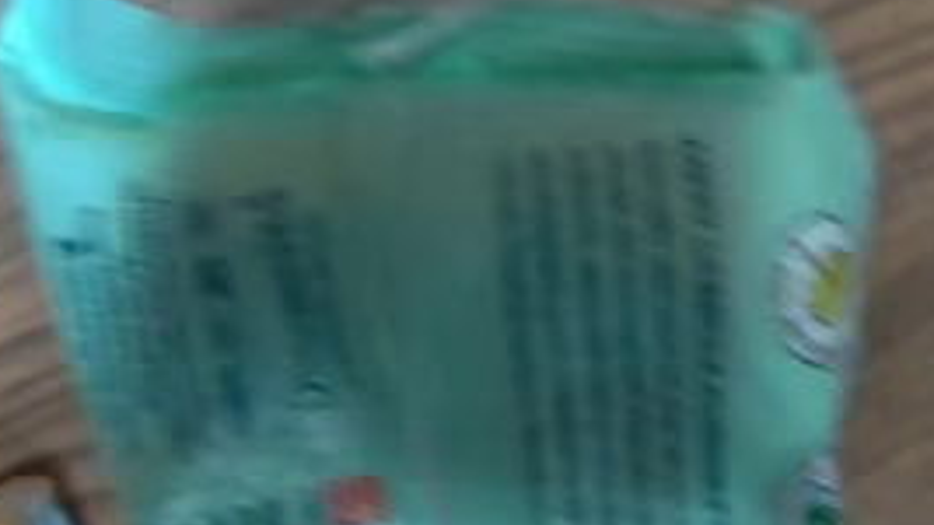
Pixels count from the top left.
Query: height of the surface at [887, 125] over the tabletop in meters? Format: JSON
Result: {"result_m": 0.00}
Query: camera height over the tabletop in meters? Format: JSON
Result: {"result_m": 0.20}
